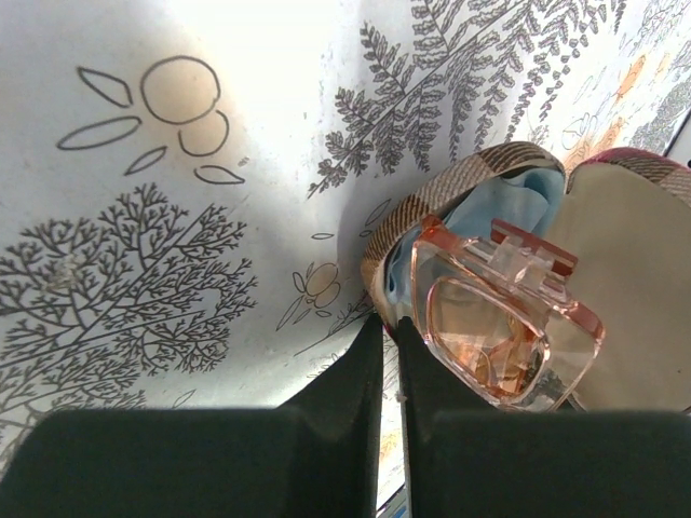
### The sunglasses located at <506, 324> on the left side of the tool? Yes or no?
No

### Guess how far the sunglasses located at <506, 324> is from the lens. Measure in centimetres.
11.8cm

